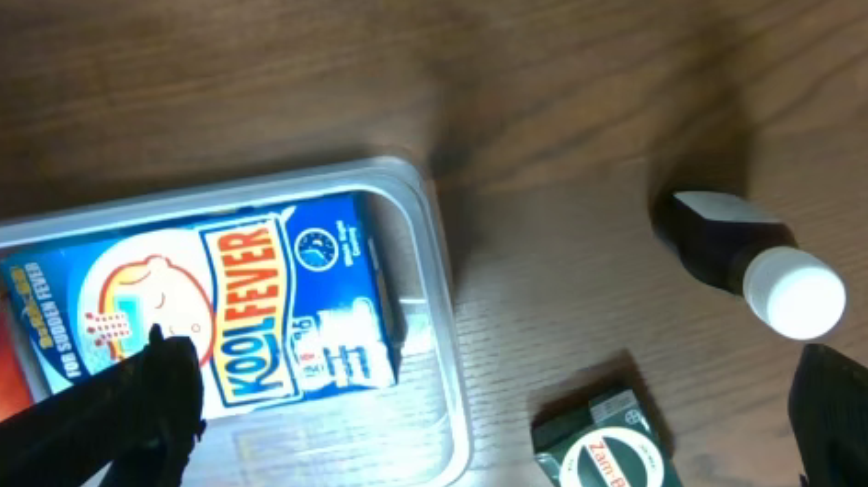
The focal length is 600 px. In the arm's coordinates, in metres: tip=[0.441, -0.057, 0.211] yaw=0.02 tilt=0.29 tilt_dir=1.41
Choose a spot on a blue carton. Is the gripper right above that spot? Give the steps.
Blue carton: pixel (252, 280)
Going straight down, the gripper lands at: (475, 176)
Gap right in the image ≈ -0.109 m
Gap up in the image ≈ -0.047 m
Image right, in the arm's axes = (cos(yaw), sin(yaw)) = (cos(0.02), sin(0.02)) = (1.000, 0.020)
Image up, in the arm's axes = (-sin(yaw), cos(yaw)) = (-0.020, 1.000)
Move = gap right × image right + gap up × image up = -0.109 × (1.000, 0.020) + (-0.047) × (-0.020, 1.000) = (-0.108, -0.049) m
New position = tip + move = (0.441, -0.057) + (-0.108, -0.049) = (0.333, -0.106) m
Distance to move = √((-0.108)² + (-0.049)²) = 0.119 m
Lined up (within 0.02 m)? 0.119 ≥ 0.02, so no
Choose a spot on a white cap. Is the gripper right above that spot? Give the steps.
White cap: pixel (791, 289)
Going straight down, the gripper lands at: (475, 176)
Gap right in the image ≈ 0.112 m
Gap up in the image ≈ -0.024 m
Image right, in the arm's axes = (cos(yaw), sin(yaw)) = (cos(0.02), sin(0.02)) = (1.000, 0.020)
Image up, in the arm's axes = (-sin(yaw), cos(yaw)) = (-0.020, 1.000)
Move = gap right × image right + gap up × image up = 0.112 × (1.000, 0.020) + (-0.024) × (-0.020, 1.000) = (0.112, -0.022) m
New position = tip + move = (0.441, -0.057) + (0.112, -0.022) = (0.553, -0.079) m
Distance to move = √(0.112² + (-0.022)²) = 0.114 m
Lined up (within 0.02 m)? 0.114 ≥ 0.02, so no
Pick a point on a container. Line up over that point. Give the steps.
Container: pixel (366, 445)
Going straight down, the gripper lands at: (475, 176)
Gap right in the image ≈ -0.063 m
Gap up in the image ≈ -0.160 m
Image right, in the arm's axes = (cos(yaw), sin(yaw)) = (cos(0.02), sin(0.02)) = (1.000, 0.020)
Image up, in the arm's axes = (-sin(yaw), cos(yaw)) = (-0.020, 1.000)
Move = gap right × image right + gap up × image up = -0.063 × (1.000, 0.020) + (-0.160) × (-0.020, 1.000) = (-0.060, -0.161) m
New position = tip + move = (0.441, -0.057) + (-0.060, -0.161) = (0.381, -0.218) m
Distance to move = √((-0.060)² + (-0.161)²) = 0.172 m
Lined up before the move (within 0.02 m)? 0.172 ≥ 0.02, so no
